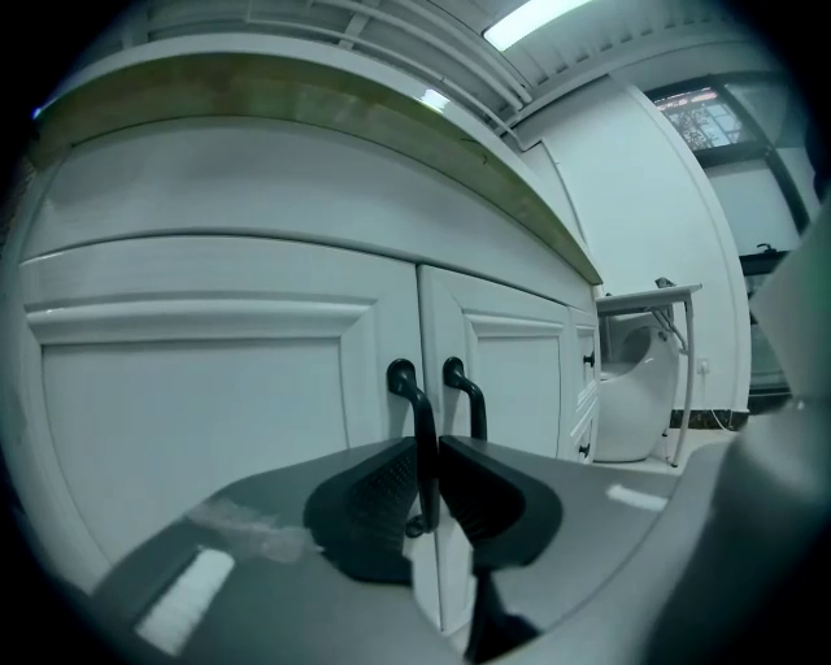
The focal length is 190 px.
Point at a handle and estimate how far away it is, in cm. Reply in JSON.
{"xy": [455, 370], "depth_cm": 12.0}
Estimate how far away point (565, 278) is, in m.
0.297
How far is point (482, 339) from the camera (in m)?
0.149
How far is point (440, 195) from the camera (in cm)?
13.6
